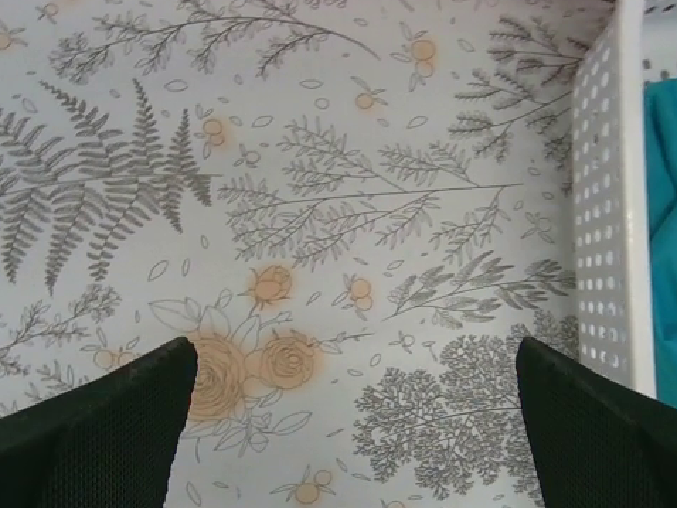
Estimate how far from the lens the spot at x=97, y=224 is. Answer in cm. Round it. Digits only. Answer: 27
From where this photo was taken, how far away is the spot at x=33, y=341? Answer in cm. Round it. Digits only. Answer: 27
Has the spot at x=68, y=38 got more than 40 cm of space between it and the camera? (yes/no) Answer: no
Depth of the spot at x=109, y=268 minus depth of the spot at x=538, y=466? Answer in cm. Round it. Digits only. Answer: 15
